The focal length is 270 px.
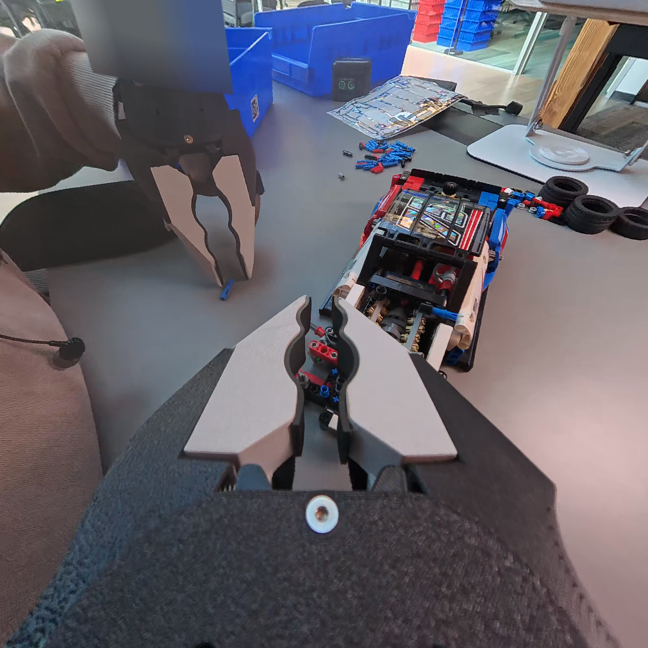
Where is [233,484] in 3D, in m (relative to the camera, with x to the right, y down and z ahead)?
(-0.020, 0.036, 0.061)

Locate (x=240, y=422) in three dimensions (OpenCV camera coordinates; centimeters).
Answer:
(-2.2, 2.5, 7.1)

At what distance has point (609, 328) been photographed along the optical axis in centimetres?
22.8

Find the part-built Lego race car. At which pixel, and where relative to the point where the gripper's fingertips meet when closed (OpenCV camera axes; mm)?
[431, 252], offset (73, -34, 33)

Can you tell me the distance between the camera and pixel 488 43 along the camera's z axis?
3.731 metres

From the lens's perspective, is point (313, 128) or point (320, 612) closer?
point (320, 612)

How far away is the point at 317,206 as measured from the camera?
33.8 centimetres

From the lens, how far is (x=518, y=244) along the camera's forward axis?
29.2 centimetres

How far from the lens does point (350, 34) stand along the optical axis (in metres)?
0.523

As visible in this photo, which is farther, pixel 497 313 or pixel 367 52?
pixel 367 52

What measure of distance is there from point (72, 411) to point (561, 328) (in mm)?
364

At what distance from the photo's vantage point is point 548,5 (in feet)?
1.008

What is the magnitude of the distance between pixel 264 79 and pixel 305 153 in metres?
0.188

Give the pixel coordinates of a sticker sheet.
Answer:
[396, 105]

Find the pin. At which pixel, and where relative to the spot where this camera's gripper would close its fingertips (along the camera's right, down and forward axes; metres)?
(226,291), offset (-0.090, -0.016, 0.097)

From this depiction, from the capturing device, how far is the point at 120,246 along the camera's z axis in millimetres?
282

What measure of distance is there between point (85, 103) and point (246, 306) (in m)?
0.210

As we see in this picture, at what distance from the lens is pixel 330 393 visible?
0.181 metres

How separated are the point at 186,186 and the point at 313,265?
0.126 metres

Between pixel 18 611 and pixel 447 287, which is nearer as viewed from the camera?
pixel 18 611
